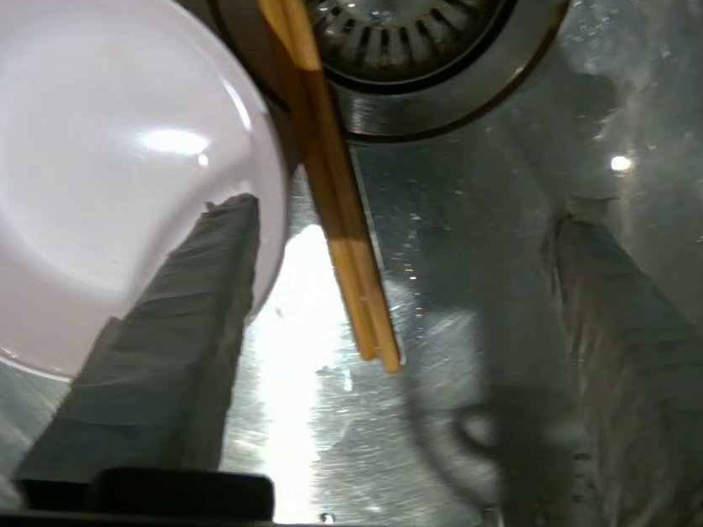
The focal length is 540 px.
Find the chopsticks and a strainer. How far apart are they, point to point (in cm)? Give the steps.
Chopsticks: pixel (324, 176), depth ~ 18.8 cm
Strainer: pixel (416, 27), depth ~ 18.0 cm
Difference in the image plane ~ 5.8 cm
Depth difference = 18.8 - 18.0 = 0.8 cm
Straight-line distance = sqrt(difference in the image plane**2 + depth difference**2) = sqrt(5.8**2 + 0.8**2) = 5.9 cm
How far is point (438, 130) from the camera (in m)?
0.19
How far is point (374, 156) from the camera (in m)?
0.19
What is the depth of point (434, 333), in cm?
21.9
